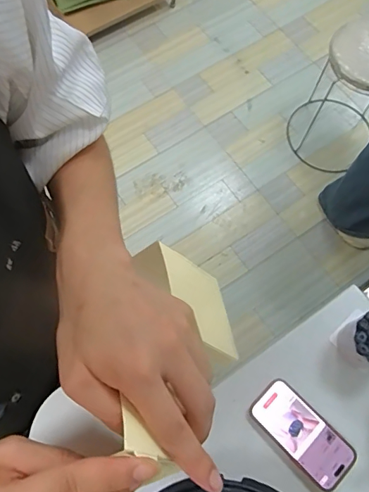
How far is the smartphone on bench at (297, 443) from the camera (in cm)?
61.8
